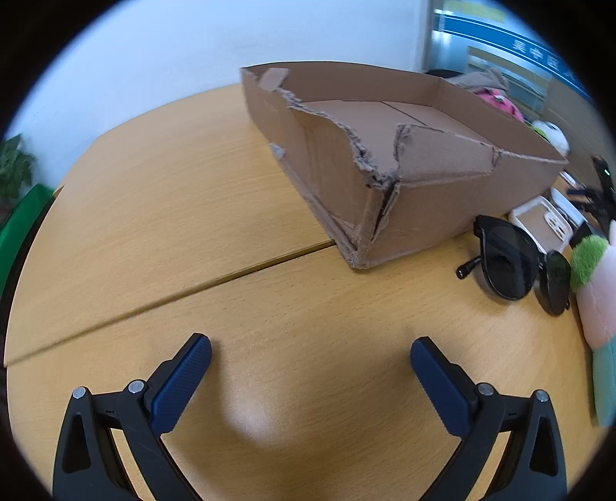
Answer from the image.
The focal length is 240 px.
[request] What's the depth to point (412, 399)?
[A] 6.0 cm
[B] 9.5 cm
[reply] [B] 9.5 cm
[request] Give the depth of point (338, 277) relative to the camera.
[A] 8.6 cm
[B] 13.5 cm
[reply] [B] 13.5 cm
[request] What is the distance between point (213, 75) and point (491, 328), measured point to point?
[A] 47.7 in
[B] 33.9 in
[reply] [B] 33.9 in
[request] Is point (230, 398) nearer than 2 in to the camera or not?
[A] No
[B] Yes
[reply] [A] No
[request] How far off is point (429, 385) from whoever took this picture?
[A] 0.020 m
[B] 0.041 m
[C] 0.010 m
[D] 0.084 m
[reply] [D] 0.084 m
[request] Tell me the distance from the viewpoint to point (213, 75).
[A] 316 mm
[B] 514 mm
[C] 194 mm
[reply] [B] 514 mm
